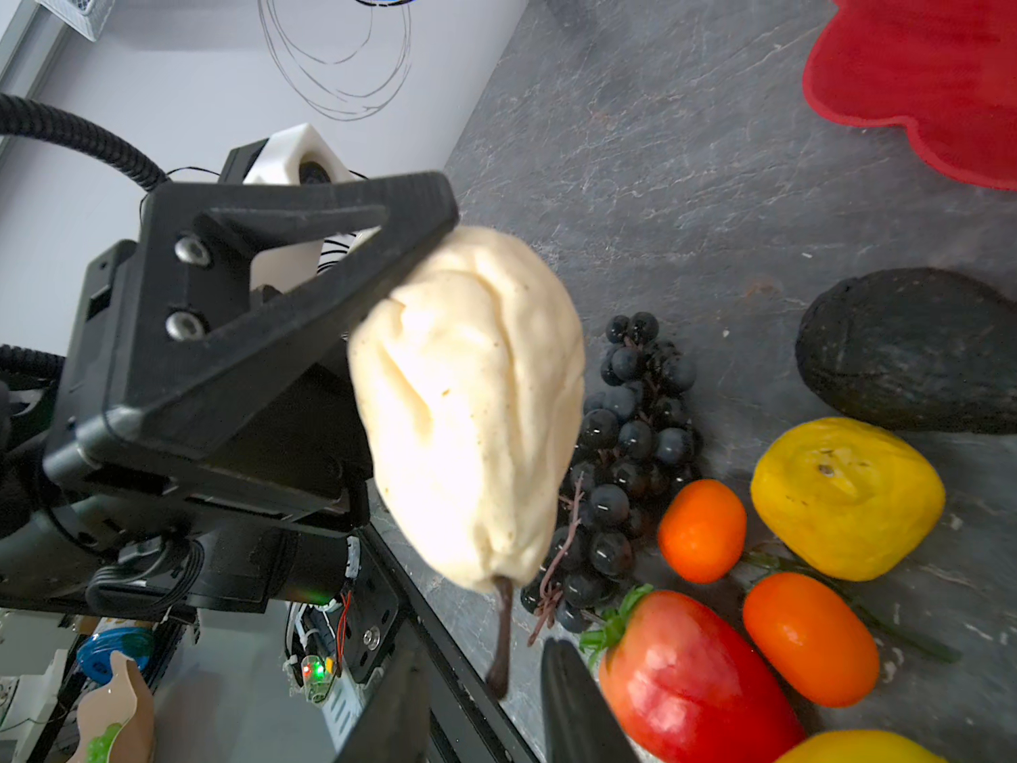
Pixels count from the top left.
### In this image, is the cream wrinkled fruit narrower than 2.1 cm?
No.

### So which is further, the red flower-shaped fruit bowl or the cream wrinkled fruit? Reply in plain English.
Of the pair the red flower-shaped fruit bowl and the cream wrinkled fruit, the one farther out is the red flower-shaped fruit bowl.

